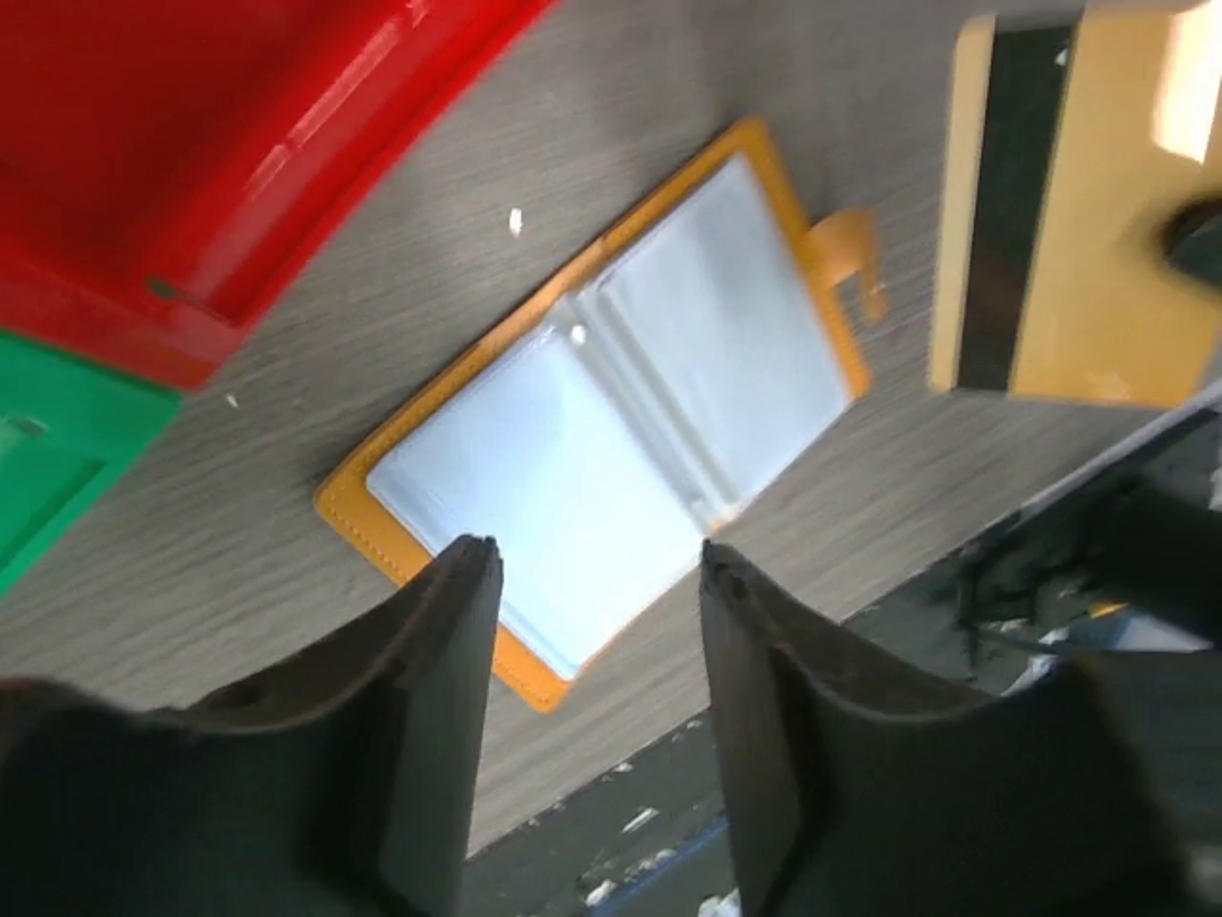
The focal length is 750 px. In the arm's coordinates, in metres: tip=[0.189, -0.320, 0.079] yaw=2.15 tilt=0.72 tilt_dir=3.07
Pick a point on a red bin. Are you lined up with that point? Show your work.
Red bin: at (125, 138)
Spot straight below the gripper: (487, 465)
Gap right in the picture ≈ -0.070 m
Gap up in the picture ≈ 0.078 m
Picture right, in the arm's axes = (cos(yaw), sin(yaw)) = (cos(2.15), sin(2.15)) = (-0.547, 0.837)
Picture up, in the arm's axes = (-sin(yaw), cos(yaw)) = (-0.837, -0.547)
Move = gap right × picture right + gap up × picture up = -0.070 × (-0.547, 0.837) + 0.078 × (-0.837, -0.547) = (-0.027, -0.101) m
New position = tip + move = (0.189, -0.320) + (-0.027, -0.101) = (0.162, -0.421) m
Length of the move = √((-0.027)² + (-0.101)²) = 0.105 m
Lined up (within 0.02 m)? 0.105 ≥ 0.02, so no
